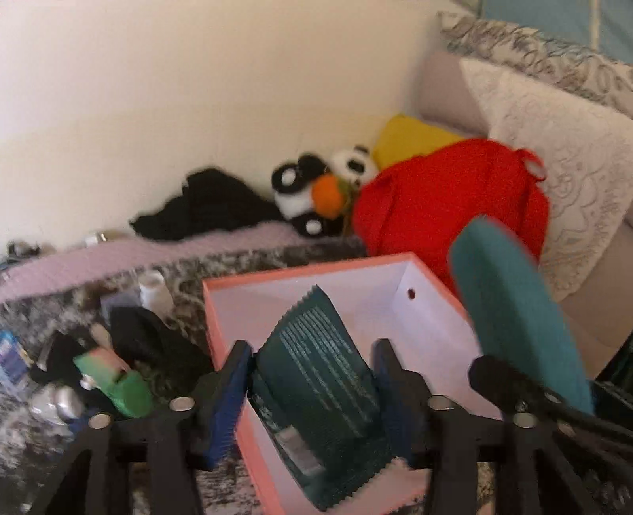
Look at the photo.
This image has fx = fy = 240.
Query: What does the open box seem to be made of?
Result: It seems to be made of cardboard.
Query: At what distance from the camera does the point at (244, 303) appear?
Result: 0.330 m
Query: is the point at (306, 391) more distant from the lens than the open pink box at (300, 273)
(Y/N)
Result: N
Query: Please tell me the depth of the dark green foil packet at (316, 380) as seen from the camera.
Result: 0.097 m
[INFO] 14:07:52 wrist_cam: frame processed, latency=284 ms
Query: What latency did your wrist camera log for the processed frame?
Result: 284 ms
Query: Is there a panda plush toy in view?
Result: Yes, there is.
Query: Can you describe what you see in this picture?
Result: My gripper is holding a dark green packet over an open pink-edged box on a patterned cover, with panda plush toys, a red item, cushions and assorted small things around it.
